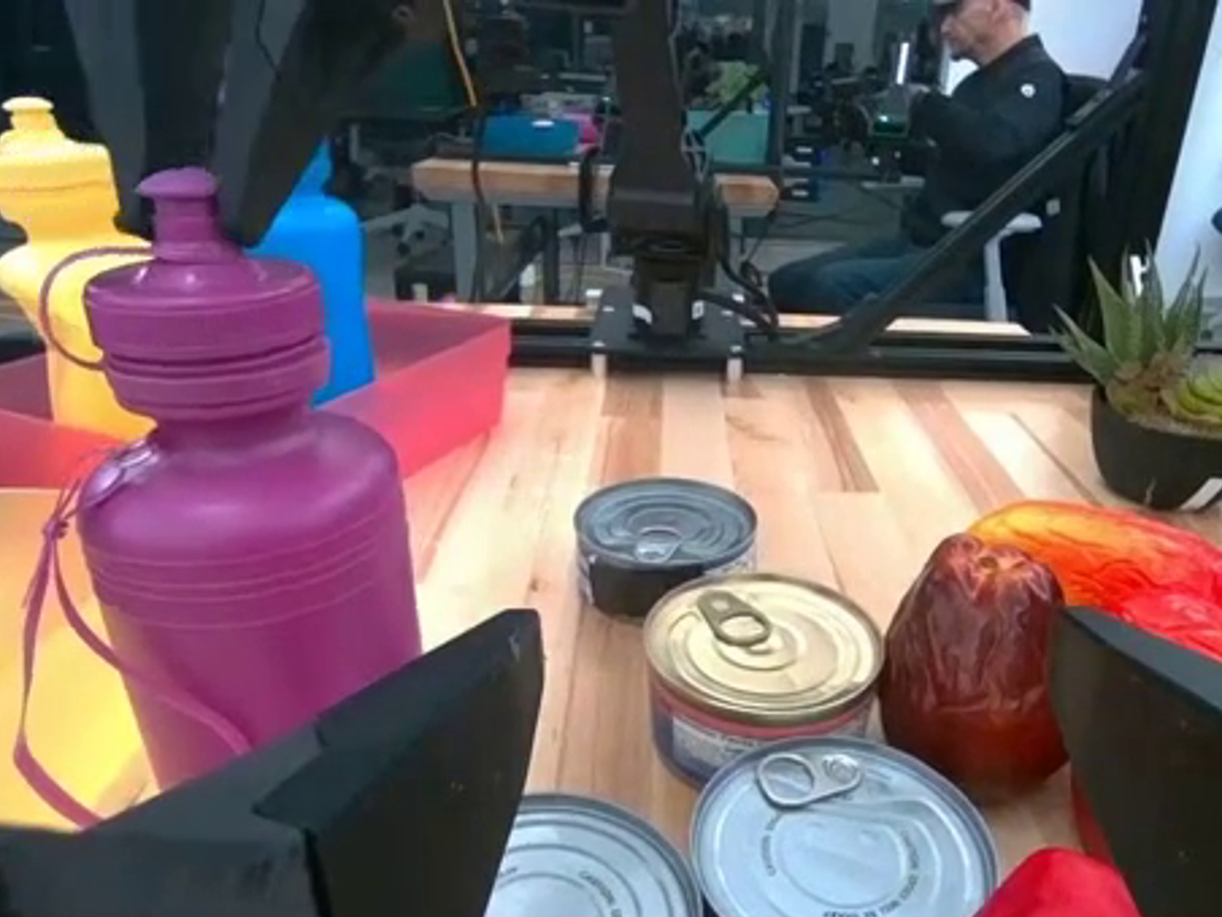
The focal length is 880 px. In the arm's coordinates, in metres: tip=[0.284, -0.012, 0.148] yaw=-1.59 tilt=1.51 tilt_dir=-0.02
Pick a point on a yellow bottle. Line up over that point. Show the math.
Yellow bottle: at (44, 258)
Spot straight below the gripper: below the image
Error right in the image ~ -0.307 m
Error up in the image ~ 0.289 m
Image right, in the arm's axes = (cos(yaw), sin(yaw)) = (cos(-1.59), sin(-1.59)) = (-0.019, -1.000)
Image up, in the arm's axes = (-sin(yaw), cos(yaw)) = (1.000, -0.019)
Move = error right * image right + error up * image up = -0.307 * (-0.019, -1.000) + 0.289 * (1.000, -0.019) = (0.295, 0.302) m
New position = tip + move = (0.284, -0.012) + (0.295, 0.302) = (0.579, 0.290) m
Length of the move = sqrt(0.295**2 + 0.302**2) = 0.422 m
Lined up already (within 0.02 m)? 0.422 >= 0.02, so no
